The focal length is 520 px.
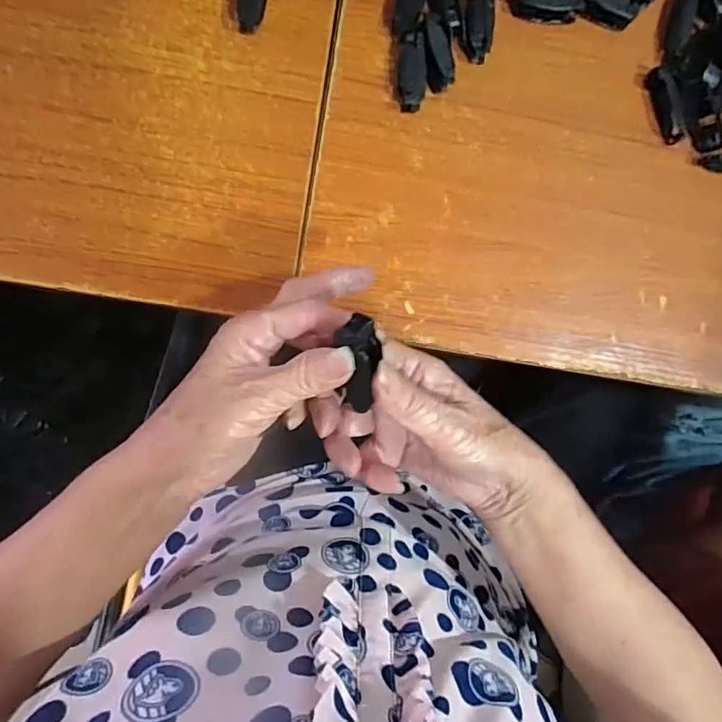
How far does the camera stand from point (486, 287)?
0.39m

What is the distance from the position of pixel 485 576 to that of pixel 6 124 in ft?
1.58

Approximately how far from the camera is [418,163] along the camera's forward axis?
1.242ft

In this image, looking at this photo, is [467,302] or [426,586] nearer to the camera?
[426,586]

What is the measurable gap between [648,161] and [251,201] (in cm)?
30.1

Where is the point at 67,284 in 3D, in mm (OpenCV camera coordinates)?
(-201, -52, 358)

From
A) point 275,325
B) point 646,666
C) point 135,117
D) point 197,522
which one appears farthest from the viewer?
point 197,522

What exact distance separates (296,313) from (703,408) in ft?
1.74

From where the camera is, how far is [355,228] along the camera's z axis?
373 mm

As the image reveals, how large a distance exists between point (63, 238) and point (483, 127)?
30.7cm

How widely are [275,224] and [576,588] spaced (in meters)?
0.30

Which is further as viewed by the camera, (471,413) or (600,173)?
(600,173)

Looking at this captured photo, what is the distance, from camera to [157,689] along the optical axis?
9.28 inches

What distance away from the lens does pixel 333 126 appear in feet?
1.22

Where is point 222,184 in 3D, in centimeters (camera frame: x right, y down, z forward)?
(-9.7, -12.4, 36.8)

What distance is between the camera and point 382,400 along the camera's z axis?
25.8 cm

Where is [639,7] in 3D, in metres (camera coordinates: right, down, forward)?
(0.205, -0.261, 0.387)

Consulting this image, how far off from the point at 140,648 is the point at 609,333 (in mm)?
365

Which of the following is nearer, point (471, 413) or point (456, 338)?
point (471, 413)

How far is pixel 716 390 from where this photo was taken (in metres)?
0.41

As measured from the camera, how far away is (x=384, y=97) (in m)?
0.38

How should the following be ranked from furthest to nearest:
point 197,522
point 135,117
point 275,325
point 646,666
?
1. point 197,522
2. point 135,117
3. point 646,666
4. point 275,325

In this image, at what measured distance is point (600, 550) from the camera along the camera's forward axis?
305 mm
